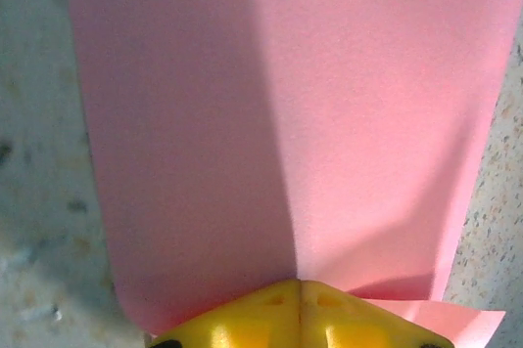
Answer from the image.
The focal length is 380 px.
1. The pink sheet near (290, 85) - up or down from the gripper's centerline in the wrist image? Reply in plain English.
The gripper, to aim squarely at the pink sheet near (290, 85), must move in the image up.
2. What's the horizontal offset of the pink sheet near (290, 85) from the tool tip in this view? Reply in plain English.
Measured left/right from the fingertips, the pink sheet near (290, 85) sits 0.002m to the left.
